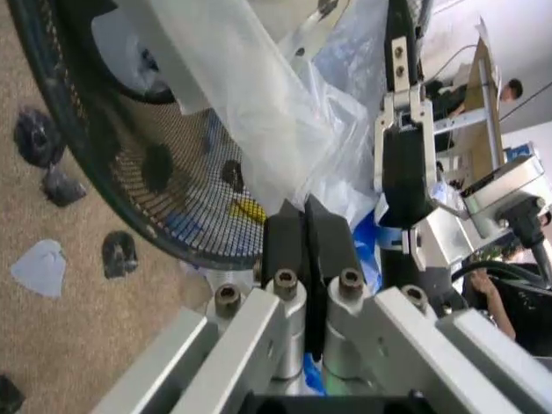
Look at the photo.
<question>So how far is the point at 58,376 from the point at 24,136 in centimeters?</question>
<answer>25</answer>
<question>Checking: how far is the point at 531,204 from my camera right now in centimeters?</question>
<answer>17</answer>
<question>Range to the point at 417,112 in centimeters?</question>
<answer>19</answer>
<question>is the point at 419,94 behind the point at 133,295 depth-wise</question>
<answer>no</answer>
